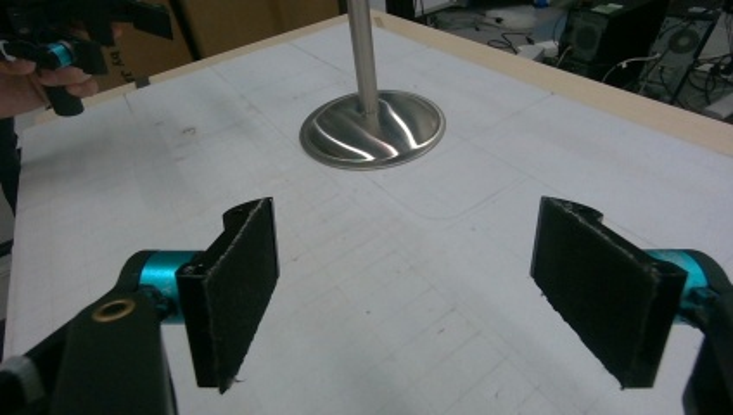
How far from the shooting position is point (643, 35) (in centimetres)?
142.6

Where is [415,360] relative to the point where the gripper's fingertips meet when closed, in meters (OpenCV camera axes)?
(0.018, 0.077, 0.092)

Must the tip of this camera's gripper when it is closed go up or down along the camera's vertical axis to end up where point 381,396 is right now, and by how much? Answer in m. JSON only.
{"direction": "down", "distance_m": 0.091}

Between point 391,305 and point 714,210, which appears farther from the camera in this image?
point 714,210

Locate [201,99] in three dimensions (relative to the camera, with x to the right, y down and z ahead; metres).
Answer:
(-0.212, -0.139, 0.483)

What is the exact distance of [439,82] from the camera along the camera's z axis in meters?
0.440

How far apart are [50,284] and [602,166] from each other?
43.3 cm

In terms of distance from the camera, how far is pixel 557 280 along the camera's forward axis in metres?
0.091

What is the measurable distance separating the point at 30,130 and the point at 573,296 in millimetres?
622

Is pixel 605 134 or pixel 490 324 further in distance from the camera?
pixel 605 134

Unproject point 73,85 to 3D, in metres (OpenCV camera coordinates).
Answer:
(-0.258, -0.107, 0.329)

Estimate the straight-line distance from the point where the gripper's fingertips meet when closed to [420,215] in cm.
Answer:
17.5

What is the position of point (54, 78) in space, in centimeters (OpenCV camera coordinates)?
(-26.4, -10.9, 31.6)

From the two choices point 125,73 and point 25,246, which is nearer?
point 25,246

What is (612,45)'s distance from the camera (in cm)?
138.0

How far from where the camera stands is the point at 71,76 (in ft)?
1.050

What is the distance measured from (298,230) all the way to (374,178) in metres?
0.081

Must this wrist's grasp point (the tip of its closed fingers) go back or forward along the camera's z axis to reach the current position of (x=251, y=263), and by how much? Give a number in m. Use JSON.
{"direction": "back", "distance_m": 0.028}

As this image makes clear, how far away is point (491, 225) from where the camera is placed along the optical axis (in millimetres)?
269

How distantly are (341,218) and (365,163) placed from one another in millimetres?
65

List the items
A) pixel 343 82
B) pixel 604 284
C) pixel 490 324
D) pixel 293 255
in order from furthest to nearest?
pixel 343 82 → pixel 293 255 → pixel 490 324 → pixel 604 284

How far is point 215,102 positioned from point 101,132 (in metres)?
0.137

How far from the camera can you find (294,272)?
0.258m

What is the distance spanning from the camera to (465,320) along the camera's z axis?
219 millimetres

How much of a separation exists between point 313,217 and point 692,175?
0.290 metres

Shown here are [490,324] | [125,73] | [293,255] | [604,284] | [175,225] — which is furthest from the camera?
[125,73]

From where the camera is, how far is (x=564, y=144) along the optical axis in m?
0.326
